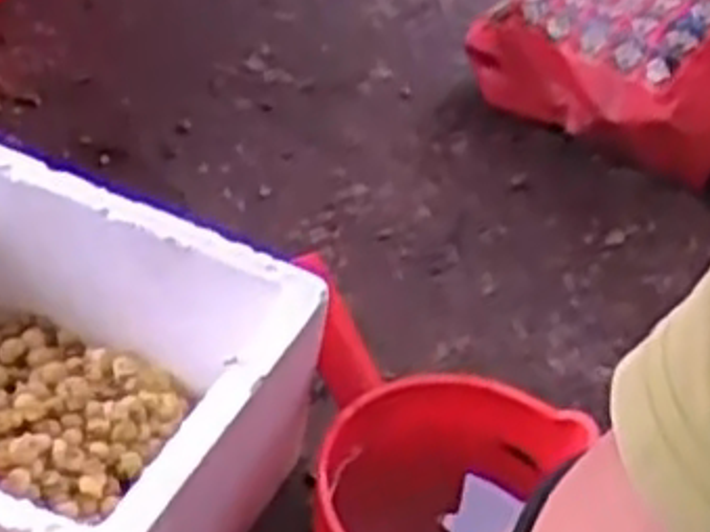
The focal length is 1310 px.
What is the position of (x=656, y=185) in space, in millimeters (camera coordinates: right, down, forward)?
(285, -77, 1272)

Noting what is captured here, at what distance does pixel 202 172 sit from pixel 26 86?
21.4cm

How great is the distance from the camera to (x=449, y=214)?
1.193m

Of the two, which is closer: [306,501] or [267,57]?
[306,501]

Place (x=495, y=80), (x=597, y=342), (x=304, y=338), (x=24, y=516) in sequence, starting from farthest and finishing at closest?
(x=495, y=80) > (x=597, y=342) > (x=304, y=338) > (x=24, y=516)

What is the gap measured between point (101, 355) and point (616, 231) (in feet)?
1.688

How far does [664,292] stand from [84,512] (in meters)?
0.574

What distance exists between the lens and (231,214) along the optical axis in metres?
1.172

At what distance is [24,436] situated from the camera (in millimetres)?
820

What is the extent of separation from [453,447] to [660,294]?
0.343 meters

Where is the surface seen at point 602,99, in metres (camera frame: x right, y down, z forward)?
(0.220, -0.149, 1.198)

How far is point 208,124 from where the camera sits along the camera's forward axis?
4.095ft

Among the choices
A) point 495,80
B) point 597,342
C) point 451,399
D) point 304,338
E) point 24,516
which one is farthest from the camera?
point 495,80

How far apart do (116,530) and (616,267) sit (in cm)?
63.4

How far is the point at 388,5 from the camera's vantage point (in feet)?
4.899

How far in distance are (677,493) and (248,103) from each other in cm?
106.9

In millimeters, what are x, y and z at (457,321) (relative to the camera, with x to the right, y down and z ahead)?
(83, 45, 1074)

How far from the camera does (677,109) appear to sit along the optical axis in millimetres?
1162

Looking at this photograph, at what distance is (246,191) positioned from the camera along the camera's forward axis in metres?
1.185

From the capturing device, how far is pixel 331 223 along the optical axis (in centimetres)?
116.4

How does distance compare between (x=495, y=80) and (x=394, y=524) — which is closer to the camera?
(x=394, y=524)

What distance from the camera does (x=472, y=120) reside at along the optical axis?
131.6 centimetres

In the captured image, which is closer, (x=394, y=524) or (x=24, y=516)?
(x=24, y=516)
